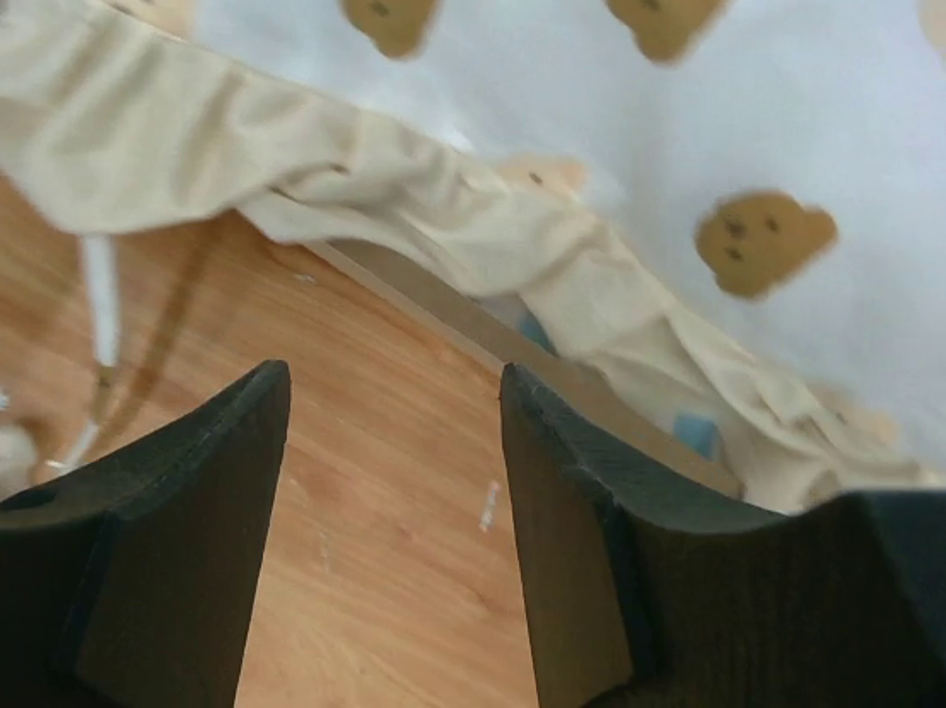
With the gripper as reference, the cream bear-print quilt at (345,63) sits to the left.
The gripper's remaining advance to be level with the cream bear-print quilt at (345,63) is 11.3 cm.
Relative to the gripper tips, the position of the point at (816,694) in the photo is lower.
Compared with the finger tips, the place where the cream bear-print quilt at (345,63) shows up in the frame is higher.
